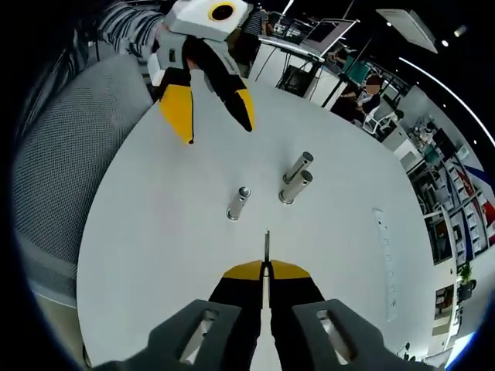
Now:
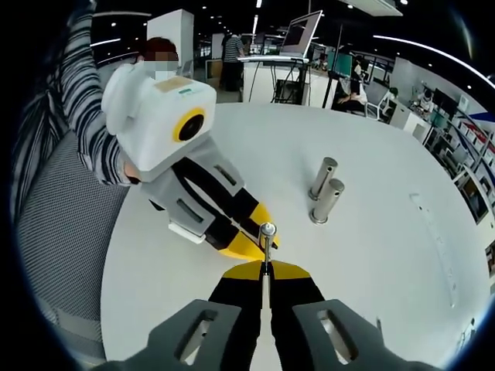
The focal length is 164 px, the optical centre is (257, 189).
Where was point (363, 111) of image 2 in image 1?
[361, 121]
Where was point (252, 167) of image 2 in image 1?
[241, 141]
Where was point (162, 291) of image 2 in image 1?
[143, 230]
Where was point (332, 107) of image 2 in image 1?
[332, 109]
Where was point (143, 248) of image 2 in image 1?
[132, 191]
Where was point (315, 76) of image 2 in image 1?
[326, 74]
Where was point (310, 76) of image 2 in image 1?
[322, 72]
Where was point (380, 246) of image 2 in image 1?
[332, 239]
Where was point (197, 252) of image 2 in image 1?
[180, 201]
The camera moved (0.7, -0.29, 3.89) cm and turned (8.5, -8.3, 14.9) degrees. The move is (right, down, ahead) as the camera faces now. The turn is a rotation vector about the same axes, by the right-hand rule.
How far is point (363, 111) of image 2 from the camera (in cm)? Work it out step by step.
Same point in image 1: (361, 121)
Lens distortion: too large to triangulate
Depth by eye: about 180.0 cm
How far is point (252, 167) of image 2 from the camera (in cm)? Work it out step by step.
Same point in image 1: (241, 141)
Lens distortion: small
With the camera's turn undone = (241, 141) rotated by (-8.5, 8.3, -14.9) degrees = (256, 169)
Shift in x = 256 - 252 = 4 px, too small to triangulate
Depth by eye: about 27.7 cm
